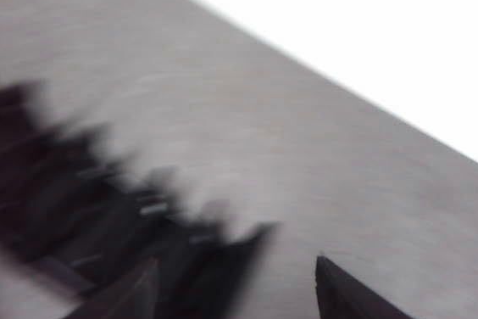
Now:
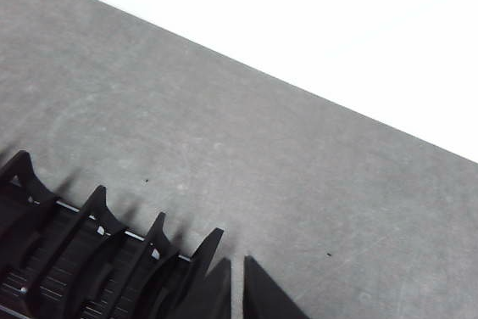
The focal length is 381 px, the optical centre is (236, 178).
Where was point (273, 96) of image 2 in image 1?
[322, 96]
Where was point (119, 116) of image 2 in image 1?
[176, 99]
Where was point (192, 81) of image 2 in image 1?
[246, 73]
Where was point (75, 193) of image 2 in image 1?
[132, 167]
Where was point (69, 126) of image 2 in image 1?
[130, 103]
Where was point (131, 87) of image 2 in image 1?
[189, 72]
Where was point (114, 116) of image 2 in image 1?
[172, 98]
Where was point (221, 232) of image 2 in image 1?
[272, 223]
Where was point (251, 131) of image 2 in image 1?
[298, 129]
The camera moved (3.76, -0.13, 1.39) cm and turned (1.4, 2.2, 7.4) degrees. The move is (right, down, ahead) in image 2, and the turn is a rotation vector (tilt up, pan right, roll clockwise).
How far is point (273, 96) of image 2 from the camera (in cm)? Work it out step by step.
Same point in image 1: (322, 96)
Lens distortion: small
With the camera's turn undone = (322, 96) rotated by (-1.4, -2.2, -7.4) degrees = (296, 97)
Parallax in x = 296 − 273 = 23 px
Pixels from centre = 296 − 236 = 60 px
Depth = (focal length × move right − pixels from centre × move ahead) / parallax = (381 × 3.76 − 60 × 1.39) / 23 = (1432.56 − 83.4) / 23 = 1349.16 / 23 = 58.7 cm
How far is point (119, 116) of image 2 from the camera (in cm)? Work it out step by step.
Same point in image 1: (176, 99)
Lens distortion: small
With the camera's turn undone = (176, 99) rotated by (-1.4, -2.2, -7.4) degrees = (152, 117)
Parallax in x = 152 − 119 = 33 px
Pixels from centre = 152 − 236 = -84 px
Depth = (focal length × move right − pixels from centre × move ahead) / parallax = (381 × 3.76 − (-84) × 1.39) / 33 = (1432.56 − (-116.76)) / 33 = 1549.32 / 33 = 46.9 cm
